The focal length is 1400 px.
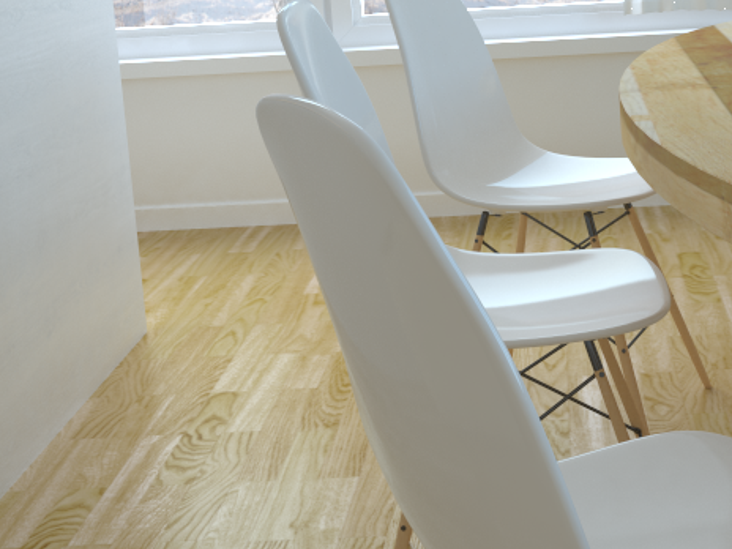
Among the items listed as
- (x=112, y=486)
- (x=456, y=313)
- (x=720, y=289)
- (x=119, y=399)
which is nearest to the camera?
(x=456, y=313)

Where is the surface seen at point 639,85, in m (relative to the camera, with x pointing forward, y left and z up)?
(2.05, -0.41, 0.28)

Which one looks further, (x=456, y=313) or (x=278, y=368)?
(x=278, y=368)

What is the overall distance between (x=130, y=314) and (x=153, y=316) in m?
0.25

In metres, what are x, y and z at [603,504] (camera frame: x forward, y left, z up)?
(1.35, -0.23, -0.22)

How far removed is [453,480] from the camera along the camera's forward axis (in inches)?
40.7

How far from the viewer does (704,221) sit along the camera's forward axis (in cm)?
149

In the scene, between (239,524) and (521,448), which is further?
(239,524)

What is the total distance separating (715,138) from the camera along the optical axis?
5.34ft

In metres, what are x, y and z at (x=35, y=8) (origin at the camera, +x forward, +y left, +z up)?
(2.83, 0.66, 0.53)

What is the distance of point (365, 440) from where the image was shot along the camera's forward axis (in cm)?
274

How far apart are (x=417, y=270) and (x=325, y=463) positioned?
69.4 inches

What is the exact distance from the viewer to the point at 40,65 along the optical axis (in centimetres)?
286

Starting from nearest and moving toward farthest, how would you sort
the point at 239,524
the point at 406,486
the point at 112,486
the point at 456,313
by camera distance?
1. the point at 456,313
2. the point at 406,486
3. the point at 239,524
4. the point at 112,486

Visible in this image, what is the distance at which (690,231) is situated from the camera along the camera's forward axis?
3988mm

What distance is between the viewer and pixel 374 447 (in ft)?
4.09

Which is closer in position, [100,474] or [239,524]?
[239,524]

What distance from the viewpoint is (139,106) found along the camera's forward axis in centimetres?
444

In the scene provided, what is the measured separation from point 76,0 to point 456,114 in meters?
0.92

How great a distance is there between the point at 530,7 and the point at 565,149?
46 cm

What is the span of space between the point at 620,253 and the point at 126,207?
5.27 ft

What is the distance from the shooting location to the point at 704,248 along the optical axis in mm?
3801

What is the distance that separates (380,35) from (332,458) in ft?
6.50
